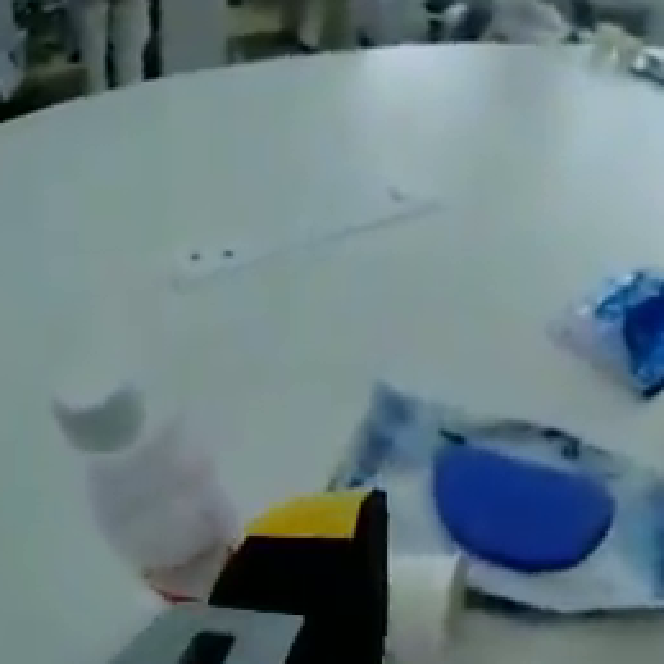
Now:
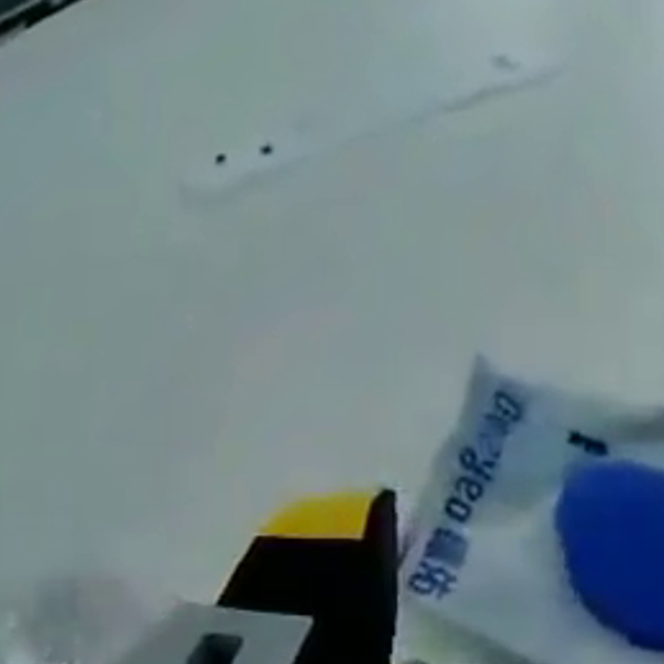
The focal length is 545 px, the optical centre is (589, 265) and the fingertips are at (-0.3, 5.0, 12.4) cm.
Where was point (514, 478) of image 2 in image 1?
[403, 454]
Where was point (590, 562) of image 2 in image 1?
[456, 511]
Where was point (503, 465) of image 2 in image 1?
[397, 445]
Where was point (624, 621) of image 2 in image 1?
[481, 548]
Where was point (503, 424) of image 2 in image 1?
[396, 420]
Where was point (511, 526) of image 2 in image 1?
[402, 484]
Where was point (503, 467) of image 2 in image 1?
[397, 447]
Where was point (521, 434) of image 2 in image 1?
[409, 427]
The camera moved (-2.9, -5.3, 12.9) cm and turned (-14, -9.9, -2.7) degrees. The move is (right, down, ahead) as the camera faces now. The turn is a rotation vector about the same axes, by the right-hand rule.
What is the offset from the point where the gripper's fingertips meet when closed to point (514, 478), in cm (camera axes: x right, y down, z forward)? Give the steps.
Same point in image 1: (403, 454)
Lens distortion: significant, but it mostly cancels in the depth
With the camera's turn undone = (403, 454) rotated by (14, 9.9, 2.7) degrees = (505, 303)
Shift in y = 303 - 478 = -175 px
Pixels from centre = 303 - 265 = 38 px
Depth = (focal length · move down - pixels from centre · move ahead) / shift = (545 · (-5.3) - 38 · 12.9) / (-175) = (-2888.5 - 490.2) / (-175) = -3378.7 / (-175) = 19.3 cm
Right of the camera ≈ -2.8 cm
Down from the camera ≈ 8.0 cm
Offset = (right, down, depth) - fingertips = (-2.8, 8.0, 19.3) - (-0.3, 5.0, 12.4) = (-2.5, 3.0, 6.9) cm
If I closed now, would that point be between the fingertips? no
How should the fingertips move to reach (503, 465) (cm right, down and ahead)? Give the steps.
Same point in image 1: (397, 445)
Lens distortion: significant, but it mostly cancels in the depth
With the camera's turn undone = (397, 445) rotated by (14, 9.9, 2.7) degrees = (500, 295)
Shift in y = 295 - 465 = -170 px
Pixels from centre = 295 - 265 = 30 px
Depth = (focal length · move down - pixels from centre · move ahead) / shift = (545 · (-5.3) - 30 · 12.9) / (-170) = (-2888.5 - 387) / (-170) = -3275.5 / (-170) = 19.3 cm
Right of the camera ≈ -3.2 cm
Down from the camera ≈ 7.5 cm
Offset = (right, down, depth) - fingertips = (-3.2, 7.5, 19.3) - (-0.3, 5.0, 12.4) = (-2.9, 2.5, 6.9) cm
If I closed now, would that point be between the fingertips? no
